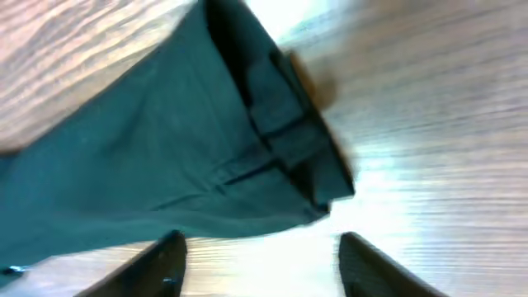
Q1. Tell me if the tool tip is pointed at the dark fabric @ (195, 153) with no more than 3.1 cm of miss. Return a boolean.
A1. false

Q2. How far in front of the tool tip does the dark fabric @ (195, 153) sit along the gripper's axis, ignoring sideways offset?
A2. 9.4 cm in the pointing direction.

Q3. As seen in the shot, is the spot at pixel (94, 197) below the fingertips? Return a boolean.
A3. False.

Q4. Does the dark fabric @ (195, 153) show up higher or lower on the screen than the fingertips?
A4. In the camera image, the dark fabric @ (195, 153) appears higher than the fingertips.

